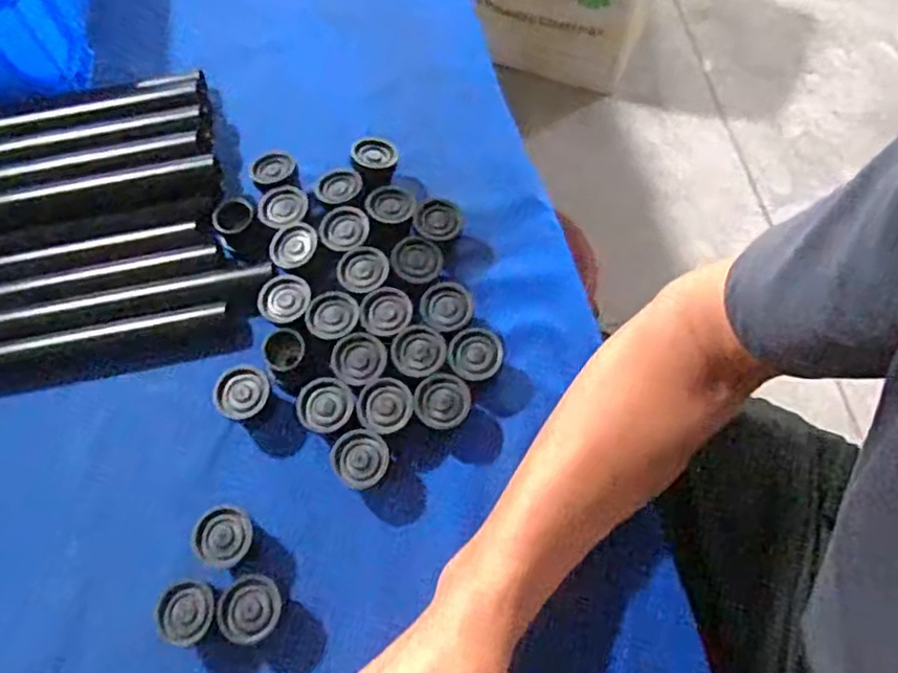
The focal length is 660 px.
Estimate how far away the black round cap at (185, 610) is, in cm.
39.0
